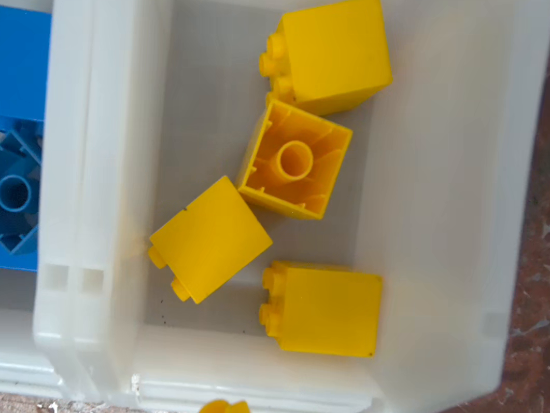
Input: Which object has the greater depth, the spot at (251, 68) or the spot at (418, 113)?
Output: spot at (251, 68)
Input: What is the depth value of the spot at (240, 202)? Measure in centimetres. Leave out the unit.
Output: 13.9
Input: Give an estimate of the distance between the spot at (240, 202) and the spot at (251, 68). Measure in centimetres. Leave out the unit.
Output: 6.8
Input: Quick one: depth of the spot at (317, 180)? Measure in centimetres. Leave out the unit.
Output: 14.0
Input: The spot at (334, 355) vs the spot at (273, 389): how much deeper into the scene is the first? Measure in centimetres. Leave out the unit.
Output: 2.4
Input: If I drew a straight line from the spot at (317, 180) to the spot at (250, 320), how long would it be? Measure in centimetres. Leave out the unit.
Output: 7.3
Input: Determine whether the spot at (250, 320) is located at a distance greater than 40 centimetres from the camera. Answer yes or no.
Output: No.
